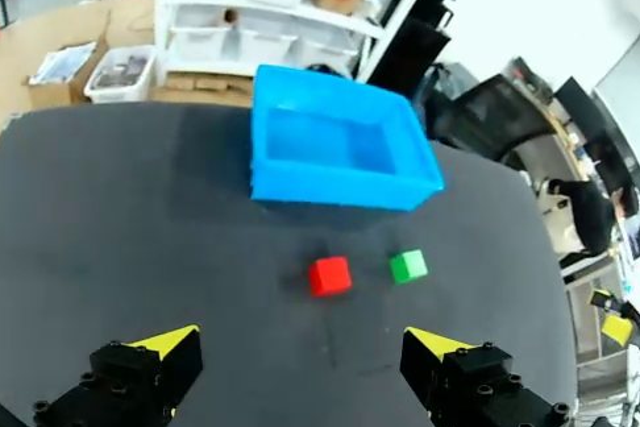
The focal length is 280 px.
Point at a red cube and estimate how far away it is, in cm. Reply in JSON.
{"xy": [329, 272], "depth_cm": 26.1}
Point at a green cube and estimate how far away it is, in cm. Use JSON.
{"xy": [408, 265], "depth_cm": 29.4}
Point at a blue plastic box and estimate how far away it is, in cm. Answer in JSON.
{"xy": [335, 140], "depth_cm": 37.8}
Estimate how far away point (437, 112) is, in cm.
109.3
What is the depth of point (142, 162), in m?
0.279
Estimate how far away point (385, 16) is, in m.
1.253
